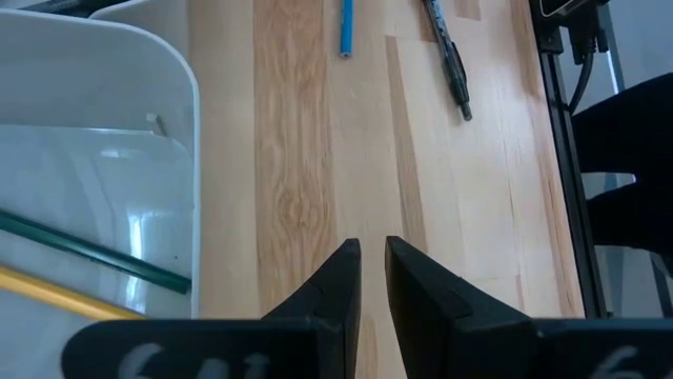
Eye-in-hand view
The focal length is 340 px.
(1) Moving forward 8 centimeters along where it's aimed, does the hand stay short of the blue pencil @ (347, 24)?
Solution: yes
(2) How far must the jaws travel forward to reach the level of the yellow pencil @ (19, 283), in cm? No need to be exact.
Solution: Around 3 centimeters to go.
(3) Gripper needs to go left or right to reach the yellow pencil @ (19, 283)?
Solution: Going by the photo, left.
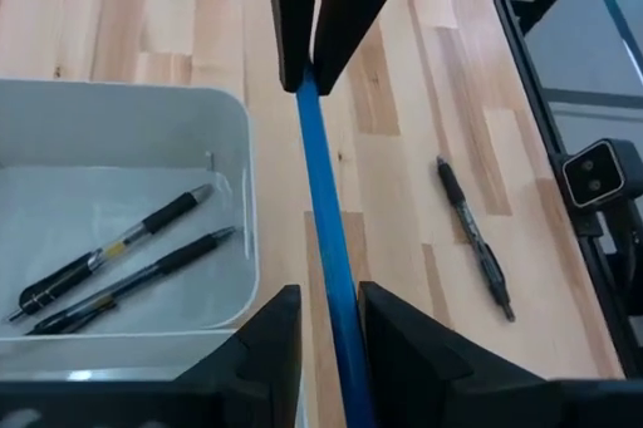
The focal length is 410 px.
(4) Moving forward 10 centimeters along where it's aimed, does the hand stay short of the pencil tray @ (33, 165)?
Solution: yes
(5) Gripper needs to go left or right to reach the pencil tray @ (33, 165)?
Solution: Going by the photo, left.
